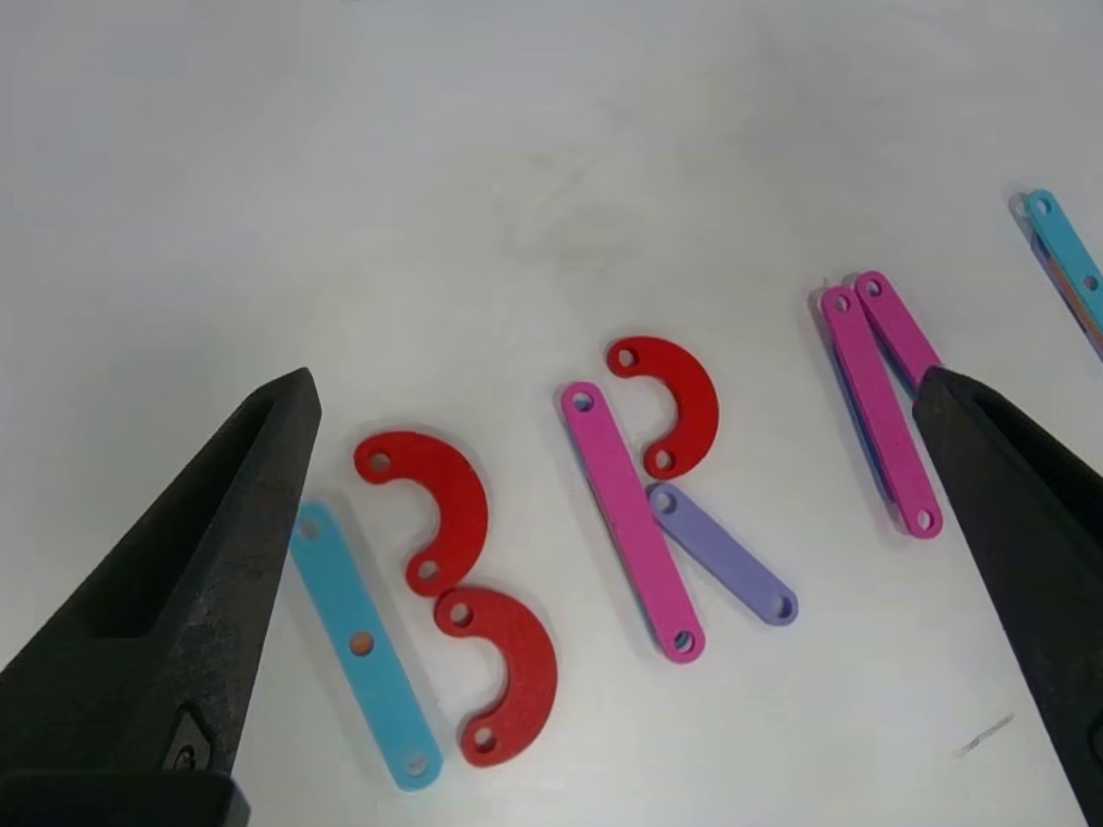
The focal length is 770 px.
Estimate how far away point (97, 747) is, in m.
0.066
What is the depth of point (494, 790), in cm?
31.2
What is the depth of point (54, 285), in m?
0.319
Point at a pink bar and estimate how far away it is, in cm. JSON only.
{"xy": [586, 409], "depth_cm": 34.6}
